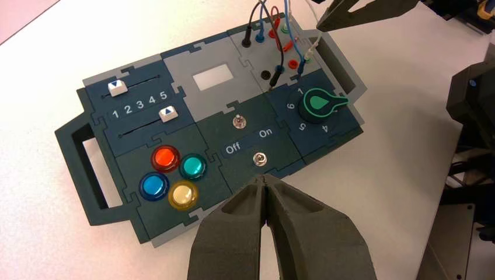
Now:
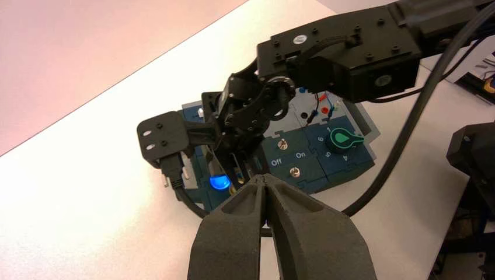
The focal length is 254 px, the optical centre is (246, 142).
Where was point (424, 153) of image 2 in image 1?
[412, 103]
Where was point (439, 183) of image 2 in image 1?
[431, 137]
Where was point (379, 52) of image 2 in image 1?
moved
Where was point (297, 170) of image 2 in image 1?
[262, 156]
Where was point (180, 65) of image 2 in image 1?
[86, 18]
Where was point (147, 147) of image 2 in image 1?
moved
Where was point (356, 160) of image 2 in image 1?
[339, 130]
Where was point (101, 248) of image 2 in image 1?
out of view
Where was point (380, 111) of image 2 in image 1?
[360, 56]
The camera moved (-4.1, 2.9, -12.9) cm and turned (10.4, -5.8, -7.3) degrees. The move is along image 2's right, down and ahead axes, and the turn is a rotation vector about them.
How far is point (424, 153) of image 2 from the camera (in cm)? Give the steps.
Match in image 1: (412, 103)
Lens distortion: small
Corrected for the turn = (412, 103) rotated by (-10.4, 5.8, 7.3) degrees = (452, 173)
Parallax in x = 452 - 424 = 28 px
Pixels from centre = 452 - 246 = 206 px
Depth = (focal length · move right - pixels from centre · move ahead) / parallax = (254 · (-4.1) - 206 · (-12.9)) / 28 = (-1041.4 - (-2657.4)) / 28 = 1616 / 28 = 57.7 cm
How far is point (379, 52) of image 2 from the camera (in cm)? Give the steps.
Match in image 1: it moved, so can't triangulate
Depth by eye ≈ 18.9 cm
